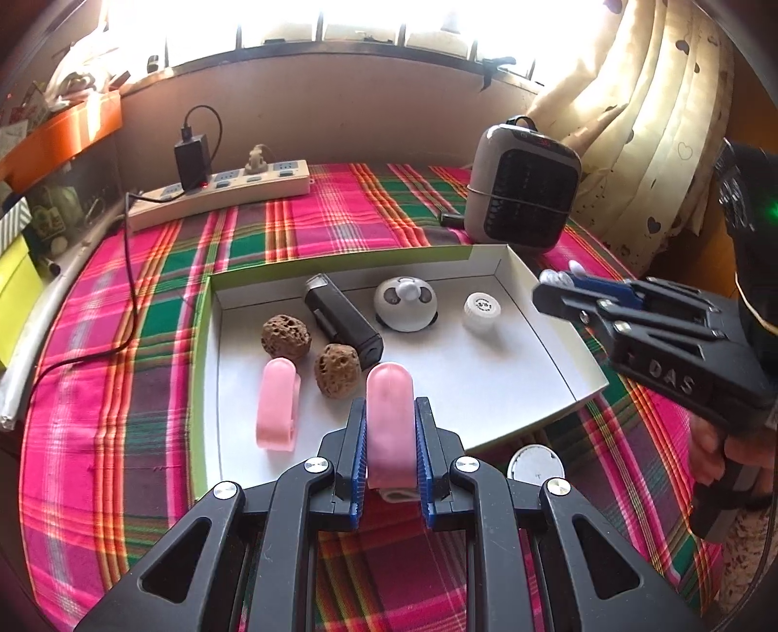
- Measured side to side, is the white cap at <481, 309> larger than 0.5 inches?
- Yes
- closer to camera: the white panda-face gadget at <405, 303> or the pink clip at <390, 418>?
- The pink clip
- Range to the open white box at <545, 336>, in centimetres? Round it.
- 21 centimetres
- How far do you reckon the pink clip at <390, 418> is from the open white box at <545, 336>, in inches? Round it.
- 7 inches
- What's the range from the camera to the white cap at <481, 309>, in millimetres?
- 206 millimetres
